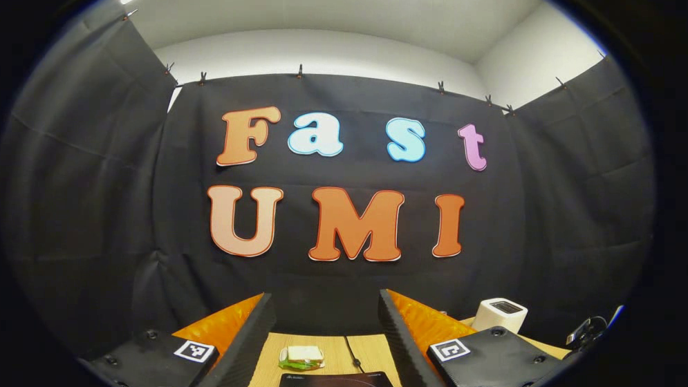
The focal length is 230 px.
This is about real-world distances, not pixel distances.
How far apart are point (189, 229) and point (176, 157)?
373 millimetres

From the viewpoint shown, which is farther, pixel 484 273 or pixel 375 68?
pixel 375 68

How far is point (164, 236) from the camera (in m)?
0.662

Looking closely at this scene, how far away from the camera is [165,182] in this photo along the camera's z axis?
711 millimetres

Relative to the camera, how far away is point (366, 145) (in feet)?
3.022

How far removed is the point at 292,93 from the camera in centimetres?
97.3

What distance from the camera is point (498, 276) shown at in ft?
2.651

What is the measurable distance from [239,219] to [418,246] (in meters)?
0.726

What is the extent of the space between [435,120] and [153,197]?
137.5 centimetres

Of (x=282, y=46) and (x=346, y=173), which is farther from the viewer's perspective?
(x=282, y=46)

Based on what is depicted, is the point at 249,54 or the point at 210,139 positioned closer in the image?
the point at 210,139

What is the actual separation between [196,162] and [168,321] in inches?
32.13

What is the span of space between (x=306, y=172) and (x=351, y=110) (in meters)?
0.406

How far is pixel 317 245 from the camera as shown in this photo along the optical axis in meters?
0.805

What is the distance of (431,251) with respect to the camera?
33.19 inches

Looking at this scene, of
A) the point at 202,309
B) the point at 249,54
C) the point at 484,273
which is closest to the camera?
the point at 202,309

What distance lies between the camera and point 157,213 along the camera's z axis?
2.162 ft

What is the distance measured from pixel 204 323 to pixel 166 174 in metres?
0.949

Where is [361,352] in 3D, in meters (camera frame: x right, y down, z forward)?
(0.085, 0.641, 0.591)

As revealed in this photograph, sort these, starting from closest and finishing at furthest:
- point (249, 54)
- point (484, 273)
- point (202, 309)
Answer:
point (202, 309)
point (484, 273)
point (249, 54)

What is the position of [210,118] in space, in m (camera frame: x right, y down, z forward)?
(-0.640, -0.422, 0.877)

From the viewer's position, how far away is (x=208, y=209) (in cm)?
79.1

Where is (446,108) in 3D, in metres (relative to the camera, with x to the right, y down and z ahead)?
(0.580, -0.530, 1.050)
